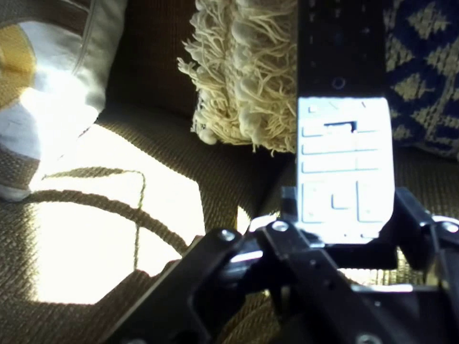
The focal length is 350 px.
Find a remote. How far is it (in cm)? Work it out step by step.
Location: (344, 145)
Endpoints: (297, 121), (389, 121)
Size in the image = 389 - 297 = 92 px
Actual size ≈ 4.2 cm
Distance = focal length × actual size / size in the image = 350 × 4.2 / 92 = 16.0 cm
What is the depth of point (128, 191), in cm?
24.8
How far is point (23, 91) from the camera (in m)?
0.235
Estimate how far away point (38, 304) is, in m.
0.176
